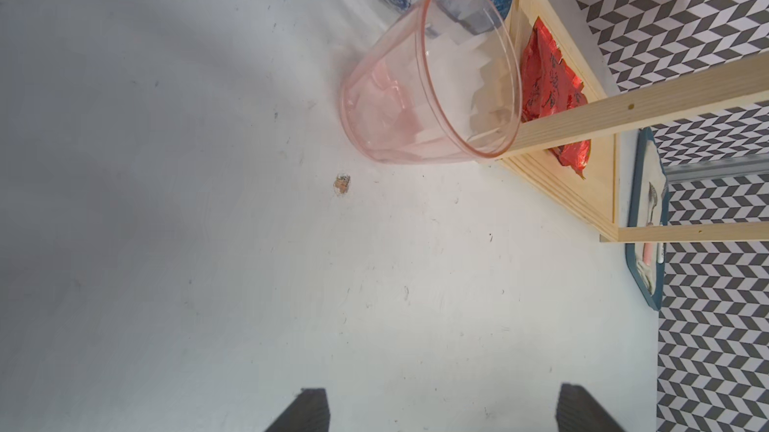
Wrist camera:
> Find the gripper displacement, left-right and up-down in the camera view, that aligns it with the red tea bag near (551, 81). I need it in meters. Format: JSON Positive means right and down.
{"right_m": 0.108, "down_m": -0.052}
> How far is the pink cup from where the fingertips are, in meters? Format: JSON
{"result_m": 0.098}
> Along the direction of approach, how far does the red tea bag lie ahead of the tips, in meters? Format: JSON
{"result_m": 0.241}
